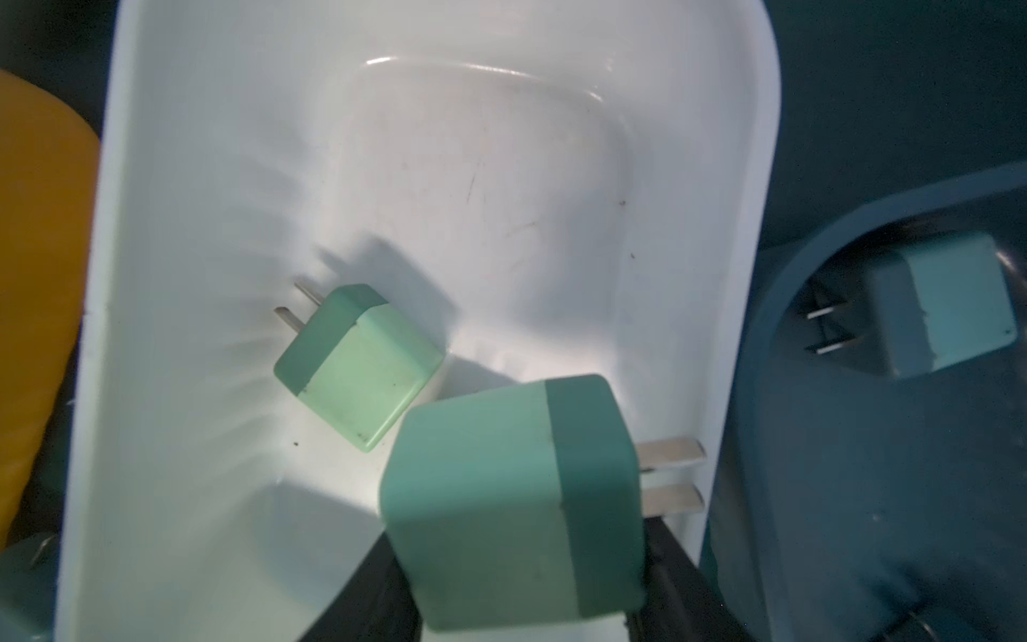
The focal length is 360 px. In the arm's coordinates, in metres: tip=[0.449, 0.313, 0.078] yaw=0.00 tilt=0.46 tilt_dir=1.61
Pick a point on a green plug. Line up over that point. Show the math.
Green plug: at (500, 500)
Going straight down, the gripper lands at: (531, 514)
Error right in the image ≈ -0.007 m
Error up in the image ≈ 0.018 m
Image right, in the arm's axes = (cos(yaw), sin(yaw)) = (cos(0.00), sin(0.00)) = (1.000, 0.000)
Image up, in the arm's axes = (-sin(yaw), cos(yaw)) = (0.000, 1.000)
Move = error right * image right + error up * image up = -0.007 * (1.000, 0.000) + 0.018 * (0.000, 1.000) = (-0.007, 0.018) m
Target = tip + move = (0.449, 0.313) + (-0.007, 0.018) = (0.442, 0.331) m
Length of the move = sqrt((-0.007)^2 + 0.018^2) = 0.019 m
Lined up already (within 0.02 m)? 0.019 < 0.02, so yes
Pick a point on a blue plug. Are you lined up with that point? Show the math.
Blue plug: at (939, 306)
Going straight down, the gripper lands at: (531, 514)
Error right in the image ≈ 0.140 m
Error up in the image ≈ 0.051 m
Image right, in the arm's axes = (cos(yaw), sin(yaw)) = (cos(0.00), sin(0.00)) = (1.000, 0.000)
Image up, in the arm's axes = (-sin(yaw), cos(yaw)) = (0.000, 1.000)
Move = error right * image right + error up * image up = 0.140 * (1.000, 0.000) + 0.051 * (0.000, 1.000) = (0.140, 0.051) m
Target = tip + move = (0.449, 0.313) + (0.140, 0.051) = (0.589, 0.364) m
Length of the move = sqrt(0.140^2 + 0.051^2) = 0.149 m
Lined up (within 0.02 m)? 0.149 >= 0.02, so no
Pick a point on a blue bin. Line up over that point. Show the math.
Blue bin: at (834, 500)
Going straight down, the gripper lands at: (531, 514)
Error right in the image ≈ 0.131 m
Error up in the image ≈ -0.027 m (measured in the arm's xy plane; from this camera angle, the point appears above the landing spot)
Image right, in the arm's axes = (cos(yaw), sin(yaw)) = (cos(0.00), sin(0.00)) = (1.000, 0.000)
Image up, in the arm's axes = (-sin(yaw), cos(yaw)) = (0.000, 1.000)
Move = error right * image right + error up * image up = 0.131 * (1.000, 0.000) + (-0.027) * (0.000, 1.000) = (0.131, -0.027) m
Target = tip + move = (0.449, 0.313) + (0.131, -0.027) = (0.580, 0.286) m
Length of the move = sqrt(0.131^2 + (-0.027)^2) = 0.134 m
Lined up already (within 0.02 m)? 0.134 >= 0.02, so no
